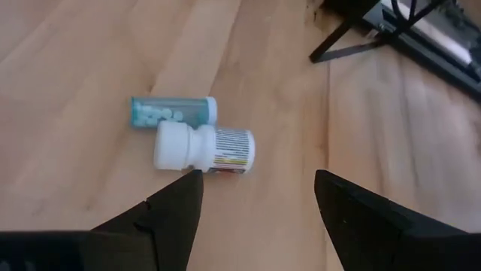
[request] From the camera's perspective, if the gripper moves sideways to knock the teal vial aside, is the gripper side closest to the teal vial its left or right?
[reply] left
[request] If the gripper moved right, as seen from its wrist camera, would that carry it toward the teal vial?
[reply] no
